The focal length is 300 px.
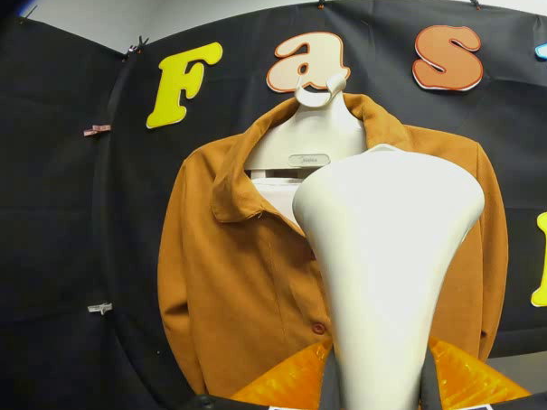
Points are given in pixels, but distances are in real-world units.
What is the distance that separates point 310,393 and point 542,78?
0.958m

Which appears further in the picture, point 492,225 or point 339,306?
point 492,225

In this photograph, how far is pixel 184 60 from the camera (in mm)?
994

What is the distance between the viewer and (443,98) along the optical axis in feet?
2.073

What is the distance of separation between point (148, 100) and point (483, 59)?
1169 millimetres

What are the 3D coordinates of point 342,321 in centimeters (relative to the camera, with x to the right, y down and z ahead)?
(2.5, 5.5, 11.1)

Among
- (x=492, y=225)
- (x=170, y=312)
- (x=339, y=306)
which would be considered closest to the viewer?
(x=339, y=306)

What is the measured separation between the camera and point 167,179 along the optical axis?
0.984m

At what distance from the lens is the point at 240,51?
2.939ft

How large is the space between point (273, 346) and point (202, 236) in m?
0.174

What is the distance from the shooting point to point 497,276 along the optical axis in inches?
9.28

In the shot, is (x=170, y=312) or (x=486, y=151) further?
(x=486, y=151)

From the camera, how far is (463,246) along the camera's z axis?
0.248 metres

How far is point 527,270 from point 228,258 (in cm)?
73.8

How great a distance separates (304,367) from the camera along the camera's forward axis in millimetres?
107

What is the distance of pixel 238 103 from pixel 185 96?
24.4 centimetres

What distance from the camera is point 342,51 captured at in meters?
0.745

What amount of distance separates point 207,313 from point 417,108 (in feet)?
2.291

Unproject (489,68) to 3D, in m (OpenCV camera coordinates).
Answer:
(0.543, -0.452, 0.568)

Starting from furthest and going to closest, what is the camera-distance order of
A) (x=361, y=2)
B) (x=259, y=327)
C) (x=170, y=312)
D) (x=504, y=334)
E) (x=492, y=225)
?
(x=361, y=2) > (x=504, y=334) > (x=170, y=312) > (x=259, y=327) > (x=492, y=225)

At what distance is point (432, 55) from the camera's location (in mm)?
633

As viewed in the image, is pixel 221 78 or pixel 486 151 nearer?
pixel 486 151

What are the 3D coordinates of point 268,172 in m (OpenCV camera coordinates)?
(-0.008, -0.044, 0.348)
